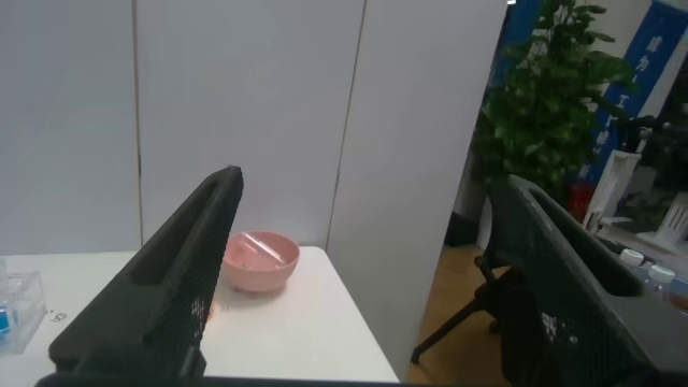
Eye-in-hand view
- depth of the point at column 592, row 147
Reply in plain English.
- It's 2.48 m away.
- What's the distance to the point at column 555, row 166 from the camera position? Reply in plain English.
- Looks like 2.33 m.
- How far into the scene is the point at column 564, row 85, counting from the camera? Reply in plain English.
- The point at column 564, row 85 sits about 2.35 m away.
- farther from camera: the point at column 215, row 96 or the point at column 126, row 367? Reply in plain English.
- The point at column 215, row 96 is the more distant one.
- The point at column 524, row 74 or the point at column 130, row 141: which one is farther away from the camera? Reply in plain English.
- The point at column 524, row 74 is the farther one.
